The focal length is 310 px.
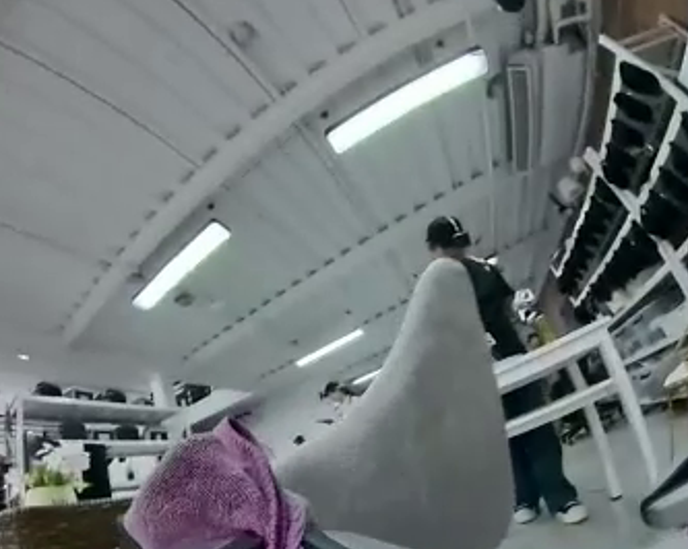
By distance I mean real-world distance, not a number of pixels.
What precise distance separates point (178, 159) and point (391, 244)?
2.462 meters

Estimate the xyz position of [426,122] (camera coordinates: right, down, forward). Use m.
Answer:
(0.732, -1.338, 2.821)

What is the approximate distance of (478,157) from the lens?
3386 mm

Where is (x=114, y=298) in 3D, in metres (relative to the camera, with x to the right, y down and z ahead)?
(-2.377, 0.114, 2.774)

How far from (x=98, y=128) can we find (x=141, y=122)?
0.289 metres

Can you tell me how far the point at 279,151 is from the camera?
2.507 m

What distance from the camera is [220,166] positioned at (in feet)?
7.338

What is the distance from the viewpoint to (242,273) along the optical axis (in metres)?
3.421

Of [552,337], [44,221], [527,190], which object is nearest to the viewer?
[552,337]

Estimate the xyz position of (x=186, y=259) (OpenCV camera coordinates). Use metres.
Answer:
(-1.262, -0.180, 2.410)

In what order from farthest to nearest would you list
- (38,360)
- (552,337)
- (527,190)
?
(527,190), (38,360), (552,337)

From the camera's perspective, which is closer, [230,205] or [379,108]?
[379,108]

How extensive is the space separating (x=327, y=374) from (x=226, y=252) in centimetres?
299.9

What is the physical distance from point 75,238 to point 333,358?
4198 millimetres

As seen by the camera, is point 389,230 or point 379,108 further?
point 389,230

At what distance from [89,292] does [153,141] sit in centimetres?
174.0

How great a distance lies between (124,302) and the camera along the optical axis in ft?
9.483

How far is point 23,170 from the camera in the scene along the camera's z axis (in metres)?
1.545

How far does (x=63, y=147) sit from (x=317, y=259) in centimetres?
270.4

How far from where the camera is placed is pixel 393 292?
502.2 cm

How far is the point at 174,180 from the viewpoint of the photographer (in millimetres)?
2267

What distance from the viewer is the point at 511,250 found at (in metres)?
5.148
